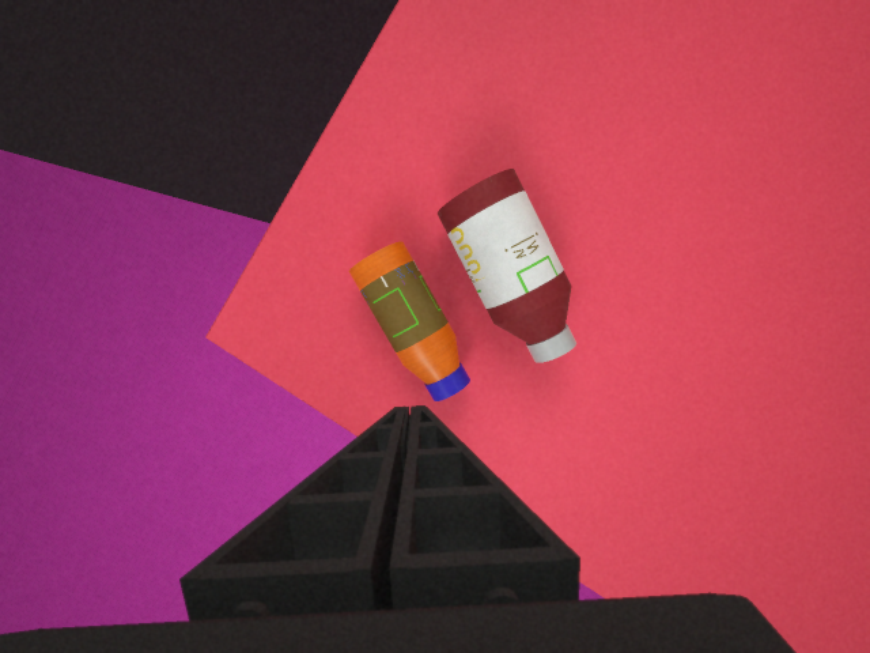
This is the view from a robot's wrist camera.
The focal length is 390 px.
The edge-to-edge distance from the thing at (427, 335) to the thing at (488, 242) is 2.7 cm.
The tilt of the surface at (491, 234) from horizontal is 12 degrees.
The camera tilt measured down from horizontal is 82 degrees.
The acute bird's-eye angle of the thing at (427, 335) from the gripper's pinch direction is 64 degrees.
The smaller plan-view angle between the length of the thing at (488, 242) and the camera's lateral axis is 62 degrees.
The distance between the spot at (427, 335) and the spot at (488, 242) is 6.9 cm.
